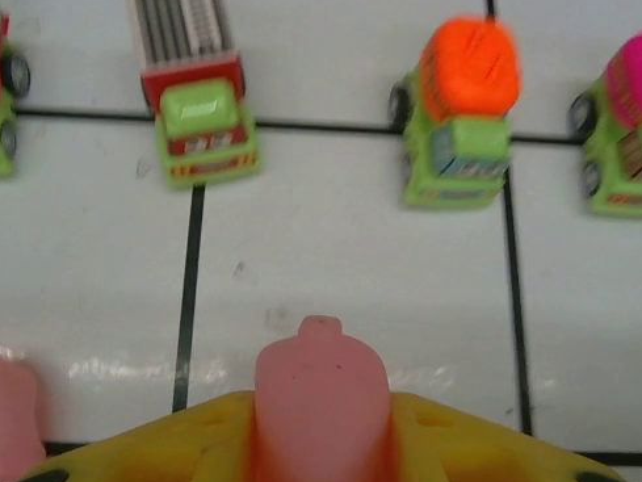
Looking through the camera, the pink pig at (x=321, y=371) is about 8.6 centimeters away.
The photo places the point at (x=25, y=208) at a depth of 15.6 centimeters.
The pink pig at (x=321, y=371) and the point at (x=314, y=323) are 0.9 centimeters apart.
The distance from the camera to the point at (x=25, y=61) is 16.8 centimeters.
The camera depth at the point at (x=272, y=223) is 16.2 centimeters.
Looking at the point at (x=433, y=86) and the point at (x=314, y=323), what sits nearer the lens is the point at (x=314, y=323).
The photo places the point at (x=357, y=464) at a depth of 7.8 centimeters.
